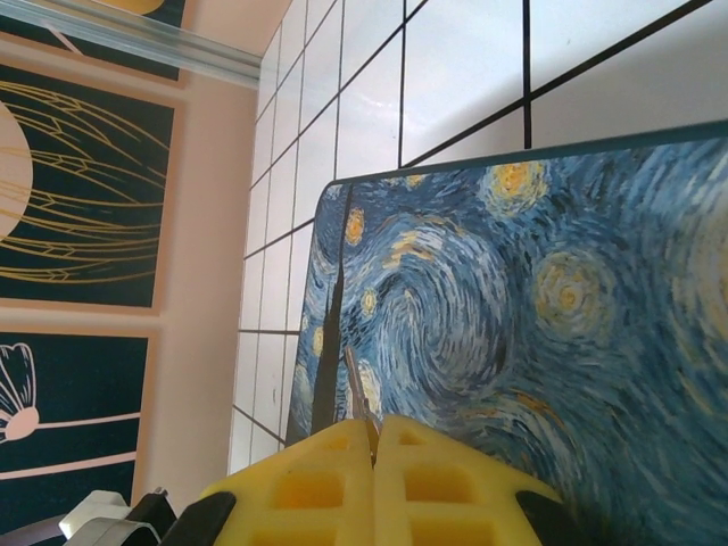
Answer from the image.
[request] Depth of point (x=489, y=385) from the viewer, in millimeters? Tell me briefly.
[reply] About 93 mm.
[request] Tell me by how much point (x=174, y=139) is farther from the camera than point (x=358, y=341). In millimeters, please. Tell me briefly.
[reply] 541 mm behind.
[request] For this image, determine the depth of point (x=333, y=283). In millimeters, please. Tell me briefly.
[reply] Approximately 156 mm.
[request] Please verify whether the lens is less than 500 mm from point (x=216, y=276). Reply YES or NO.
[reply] NO
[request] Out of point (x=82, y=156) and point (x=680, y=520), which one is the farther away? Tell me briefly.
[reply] Point (x=82, y=156) sits farther back.
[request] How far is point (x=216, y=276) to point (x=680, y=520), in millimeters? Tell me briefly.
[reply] It's about 676 mm.
